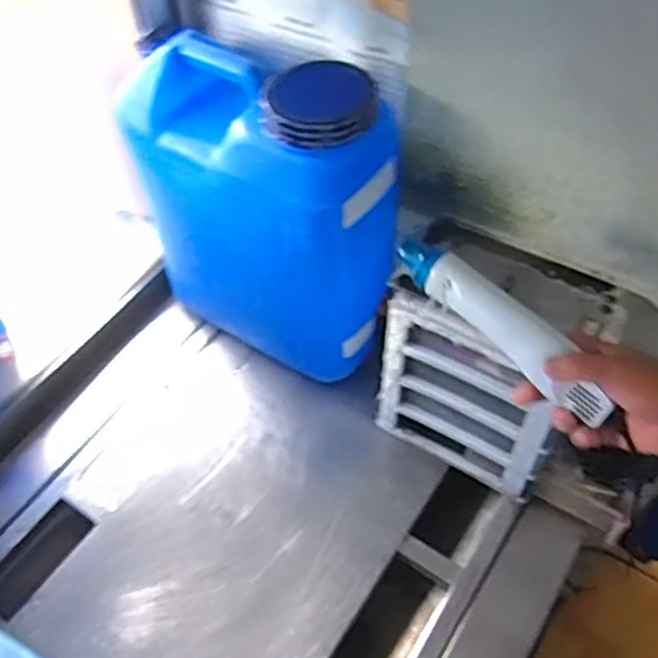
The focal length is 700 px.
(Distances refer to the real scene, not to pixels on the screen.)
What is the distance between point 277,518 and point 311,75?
0.515 metres

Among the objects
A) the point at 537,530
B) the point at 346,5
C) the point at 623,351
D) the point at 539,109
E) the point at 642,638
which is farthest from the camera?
the point at 642,638

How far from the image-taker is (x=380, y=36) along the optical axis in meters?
0.758

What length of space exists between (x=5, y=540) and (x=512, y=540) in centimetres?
62.9

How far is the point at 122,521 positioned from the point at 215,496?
0.398 feet

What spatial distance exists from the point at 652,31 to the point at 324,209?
33.5 centimetres

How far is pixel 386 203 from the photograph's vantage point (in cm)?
82.8

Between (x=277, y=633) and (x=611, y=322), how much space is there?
19.59 inches

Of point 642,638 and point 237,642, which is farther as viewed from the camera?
point 642,638

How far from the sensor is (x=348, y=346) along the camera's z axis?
0.921 m

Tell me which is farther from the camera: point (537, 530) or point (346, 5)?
point (537, 530)

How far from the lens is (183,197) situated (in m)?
0.819

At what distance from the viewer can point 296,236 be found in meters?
0.765

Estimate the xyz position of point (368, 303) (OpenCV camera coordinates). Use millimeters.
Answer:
(49, -31, 860)

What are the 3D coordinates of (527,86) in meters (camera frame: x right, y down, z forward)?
(0.191, -0.233, 0.672)

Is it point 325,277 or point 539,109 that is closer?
point 539,109

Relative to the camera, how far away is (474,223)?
80.5cm

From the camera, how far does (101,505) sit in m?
0.899

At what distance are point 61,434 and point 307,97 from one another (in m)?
0.644

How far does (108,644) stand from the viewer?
30.99 inches

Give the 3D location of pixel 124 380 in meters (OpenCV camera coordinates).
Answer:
(-0.324, 0.082, 1.108)

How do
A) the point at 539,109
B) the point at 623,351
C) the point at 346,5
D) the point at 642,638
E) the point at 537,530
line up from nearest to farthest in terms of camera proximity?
the point at 623,351
the point at 539,109
the point at 346,5
the point at 537,530
the point at 642,638

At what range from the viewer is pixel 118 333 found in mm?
1067
